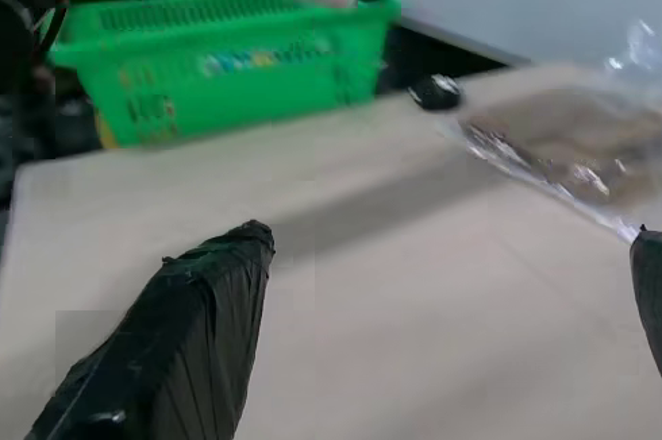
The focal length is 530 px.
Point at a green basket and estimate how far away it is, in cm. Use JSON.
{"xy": [177, 77], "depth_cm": 60.3}
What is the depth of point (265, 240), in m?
0.099
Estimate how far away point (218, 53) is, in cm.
60.7
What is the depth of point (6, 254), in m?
0.462
